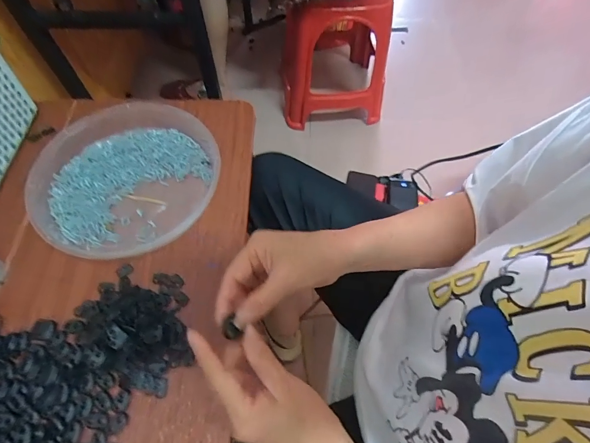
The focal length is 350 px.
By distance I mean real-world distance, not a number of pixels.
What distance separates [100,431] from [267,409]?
0.187 m

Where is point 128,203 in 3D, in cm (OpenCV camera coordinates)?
(-22.1, -2.4, 46.0)

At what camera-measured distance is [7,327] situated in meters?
0.384

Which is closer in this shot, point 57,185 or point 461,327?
point 461,327

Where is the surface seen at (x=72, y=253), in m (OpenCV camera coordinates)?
(-0.252, 0.036, 0.394)

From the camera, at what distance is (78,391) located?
0.353 metres

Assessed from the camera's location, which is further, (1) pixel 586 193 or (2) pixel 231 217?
(2) pixel 231 217

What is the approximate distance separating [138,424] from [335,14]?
3.195ft

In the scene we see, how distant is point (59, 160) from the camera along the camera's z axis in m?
0.473

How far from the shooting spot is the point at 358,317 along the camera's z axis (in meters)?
0.534

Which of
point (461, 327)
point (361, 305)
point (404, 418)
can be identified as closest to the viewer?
point (461, 327)

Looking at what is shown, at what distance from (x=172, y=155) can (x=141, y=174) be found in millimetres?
49

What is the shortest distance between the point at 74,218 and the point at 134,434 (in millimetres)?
267

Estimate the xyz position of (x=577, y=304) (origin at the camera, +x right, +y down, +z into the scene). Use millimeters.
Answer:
(151, 44, 185)

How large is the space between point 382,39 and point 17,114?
92.1 centimetres

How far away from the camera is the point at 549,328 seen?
0.654ft

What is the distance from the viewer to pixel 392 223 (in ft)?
1.160

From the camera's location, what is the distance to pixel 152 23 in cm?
74.1

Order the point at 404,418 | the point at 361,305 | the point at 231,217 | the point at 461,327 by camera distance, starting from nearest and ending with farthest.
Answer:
the point at 461,327 → the point at 404,418 → the point at 231,217 → the point at 361,305

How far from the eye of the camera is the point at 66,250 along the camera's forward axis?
15.63 inches

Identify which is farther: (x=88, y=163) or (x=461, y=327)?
(x=88, y=163)

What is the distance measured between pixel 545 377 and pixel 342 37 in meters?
1.374

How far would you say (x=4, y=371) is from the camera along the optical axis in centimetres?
35.9
